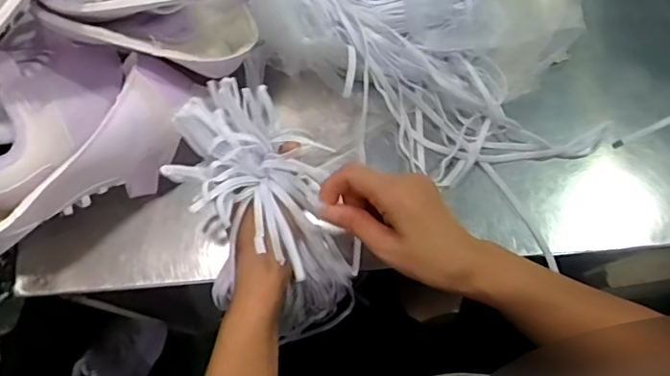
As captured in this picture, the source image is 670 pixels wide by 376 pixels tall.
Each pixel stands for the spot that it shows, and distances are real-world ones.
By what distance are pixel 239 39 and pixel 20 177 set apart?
0.209 meters

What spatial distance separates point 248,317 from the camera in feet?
1.396

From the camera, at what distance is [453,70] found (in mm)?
534

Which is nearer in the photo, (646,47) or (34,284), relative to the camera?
(34,284)

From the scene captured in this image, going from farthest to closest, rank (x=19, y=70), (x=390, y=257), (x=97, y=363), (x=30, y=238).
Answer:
(x=97, y=363)
(x=30, y=238)
(x=19, y=70)
(x=390, y=257)

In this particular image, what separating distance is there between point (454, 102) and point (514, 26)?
11.2cm

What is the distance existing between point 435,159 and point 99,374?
33.87 inches

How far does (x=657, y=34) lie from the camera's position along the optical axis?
607 millimetres

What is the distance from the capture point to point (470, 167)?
0.517 meters

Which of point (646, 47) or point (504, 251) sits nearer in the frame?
point (504, 251)

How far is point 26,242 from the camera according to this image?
19.48 inches

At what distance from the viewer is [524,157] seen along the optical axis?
52.4 centimetres

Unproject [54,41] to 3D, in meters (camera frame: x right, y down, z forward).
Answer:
(-0.265, -0.138, 0.520)

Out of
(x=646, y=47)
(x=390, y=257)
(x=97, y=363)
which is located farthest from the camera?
(x=97, y=363)

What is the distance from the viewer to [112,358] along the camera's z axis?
1.071 m

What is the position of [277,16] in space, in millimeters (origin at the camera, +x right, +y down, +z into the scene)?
(-50, -149, 479)

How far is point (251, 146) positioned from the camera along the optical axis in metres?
0.424

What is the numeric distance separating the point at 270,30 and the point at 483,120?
214mm

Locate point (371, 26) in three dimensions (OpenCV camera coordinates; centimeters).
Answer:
(3.3, -14.5, 49.6)

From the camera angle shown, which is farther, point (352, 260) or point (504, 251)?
point (352, 260)

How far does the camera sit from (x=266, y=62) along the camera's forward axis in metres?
0.497

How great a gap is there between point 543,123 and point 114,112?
0.417 m

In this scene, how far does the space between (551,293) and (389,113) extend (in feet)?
0.716
